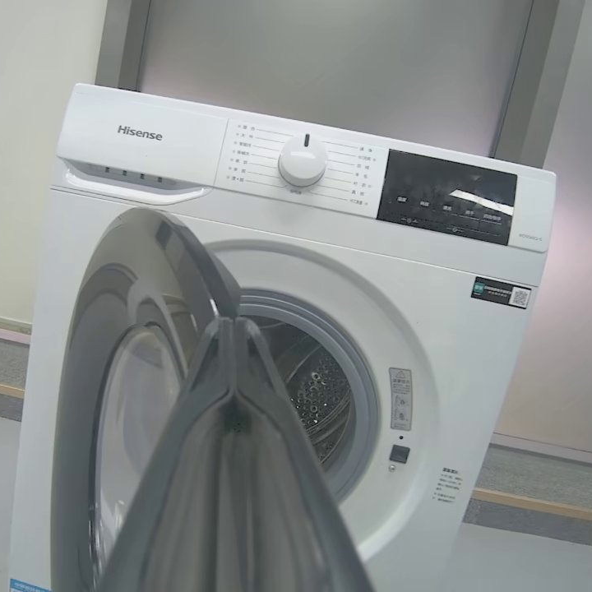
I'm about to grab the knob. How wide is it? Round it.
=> roughly 5 cm
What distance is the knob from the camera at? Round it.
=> roughly 44 cm
